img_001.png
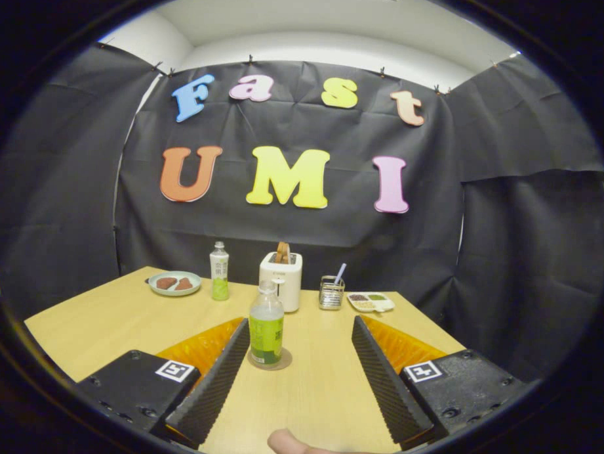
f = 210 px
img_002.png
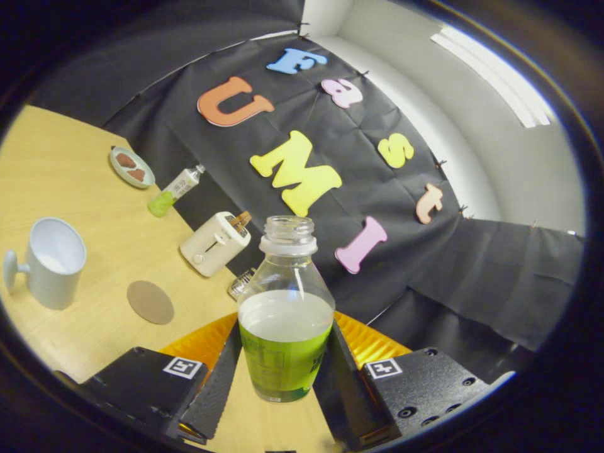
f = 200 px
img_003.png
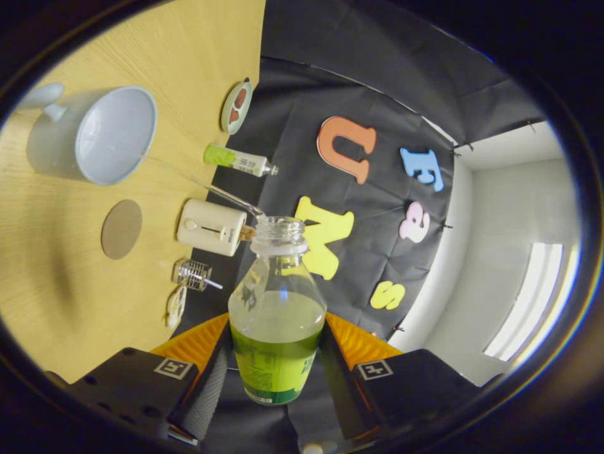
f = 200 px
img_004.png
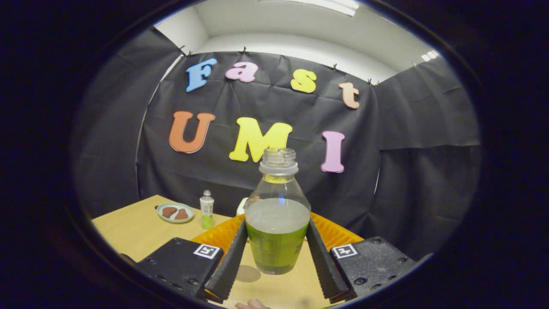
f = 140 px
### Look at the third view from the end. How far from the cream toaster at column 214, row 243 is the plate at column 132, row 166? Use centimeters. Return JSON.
{"answer_cm": 44.0}

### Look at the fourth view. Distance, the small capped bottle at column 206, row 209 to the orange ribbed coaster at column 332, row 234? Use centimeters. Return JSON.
{"answer_cm": 56.7}

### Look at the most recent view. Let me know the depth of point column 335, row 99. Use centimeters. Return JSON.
{"answer_cm": 86.8}

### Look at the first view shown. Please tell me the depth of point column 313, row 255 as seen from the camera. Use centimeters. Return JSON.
{"answer_cm": 87.1}

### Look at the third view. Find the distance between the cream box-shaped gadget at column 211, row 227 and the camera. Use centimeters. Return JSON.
{"answer_cm": 44.5}

